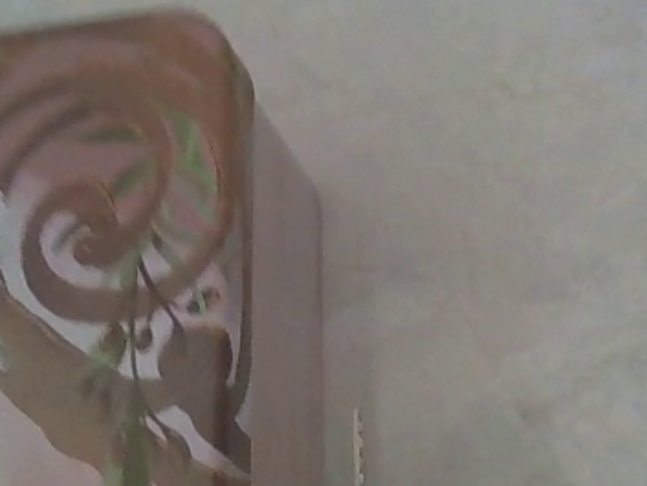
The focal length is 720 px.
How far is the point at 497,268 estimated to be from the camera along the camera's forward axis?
0.199m

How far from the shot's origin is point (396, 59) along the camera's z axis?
0.732ft

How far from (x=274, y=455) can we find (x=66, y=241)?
58mm

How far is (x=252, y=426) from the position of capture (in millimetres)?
129

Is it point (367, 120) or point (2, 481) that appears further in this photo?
point (367, 120)

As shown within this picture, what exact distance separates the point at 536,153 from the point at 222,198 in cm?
11.0

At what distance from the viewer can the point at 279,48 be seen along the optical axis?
0.766 ft

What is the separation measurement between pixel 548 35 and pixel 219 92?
12.1 centimetres

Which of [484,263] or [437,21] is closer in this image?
[484,263]

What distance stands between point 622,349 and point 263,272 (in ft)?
0.339

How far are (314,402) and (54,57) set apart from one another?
101 millimetres

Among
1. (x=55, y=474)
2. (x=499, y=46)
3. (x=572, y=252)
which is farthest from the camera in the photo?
(x=499, y=46)

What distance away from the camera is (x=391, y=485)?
190 mm

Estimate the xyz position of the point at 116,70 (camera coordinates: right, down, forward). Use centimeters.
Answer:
(-3.9, -3.2, 14.0)

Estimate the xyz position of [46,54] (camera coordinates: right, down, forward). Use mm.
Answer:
(-54, -37, 145)

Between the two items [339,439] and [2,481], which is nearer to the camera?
[2,481]

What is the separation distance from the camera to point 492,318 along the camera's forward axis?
0.196m

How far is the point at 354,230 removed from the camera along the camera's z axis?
0.212 metres

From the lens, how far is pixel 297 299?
17.7 centimetres

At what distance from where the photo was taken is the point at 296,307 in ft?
0.569

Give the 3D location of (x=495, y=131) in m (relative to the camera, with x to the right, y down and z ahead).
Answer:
(0.050, -0.032, 0.210)

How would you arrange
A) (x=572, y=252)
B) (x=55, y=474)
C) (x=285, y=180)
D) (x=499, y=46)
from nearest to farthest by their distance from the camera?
(x=55, y=474) → (x=285, y=180) → (x=572, y=252) → (x=499, y=46)

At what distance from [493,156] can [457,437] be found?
8.0cm
